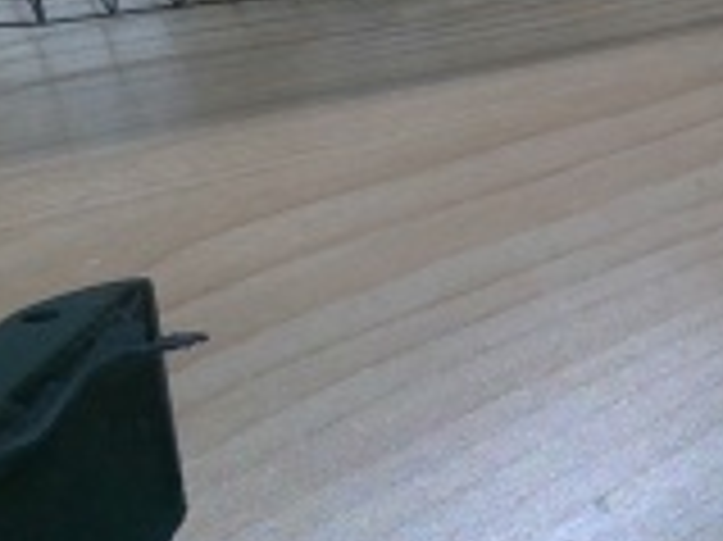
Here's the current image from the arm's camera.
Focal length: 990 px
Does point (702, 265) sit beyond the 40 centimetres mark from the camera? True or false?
False.

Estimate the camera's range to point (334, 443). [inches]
6 inches.

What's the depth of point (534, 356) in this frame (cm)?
17 centimetres.

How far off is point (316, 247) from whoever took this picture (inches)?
7 inches.

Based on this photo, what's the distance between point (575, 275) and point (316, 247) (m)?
0.05 metres.

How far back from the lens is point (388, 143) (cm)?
21 centimetres.

